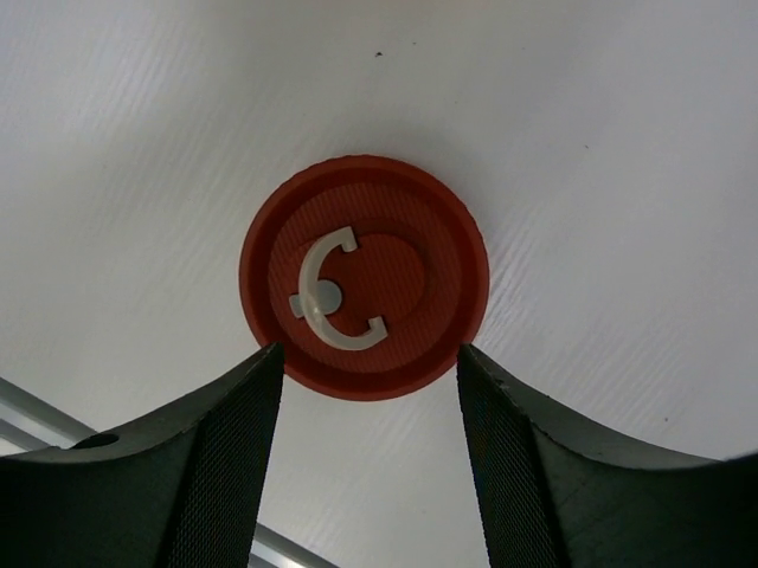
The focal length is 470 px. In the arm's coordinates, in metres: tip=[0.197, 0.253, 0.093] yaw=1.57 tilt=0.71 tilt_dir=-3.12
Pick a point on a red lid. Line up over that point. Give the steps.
Red lid: pixel (417, 271)
Spot straight below the gripper: (371, 308)
Offset right in the image ≈ 0.021 m
Offset up in the image ≈ 0.017 m
Image right, in the arm's axes = (cos(yaw), sin(yaw)) = (cos(1.57), sin(1.57)) = (0.001, 1.000)
Image up, in the arm's axes = (-sin(yaw), cos(yaw)) = (-1.000, 0.001)
Move = offset right * image right + offset up * image up = 0.021 * (0.001, 1.000) + 0.017 * (-1.000, 0.001) = (-0.017, 0.021) m
Goal = tip + move = (0.197, 0.253) + (-0.017, 0.021) = (0.180, 0.274) m
Distance to move = sqrt((-0.017)^2 + 0.021^2) = 0.027 m
Lined up to begin with (within 0.02 m)? 0.027 >= 0.02, so no
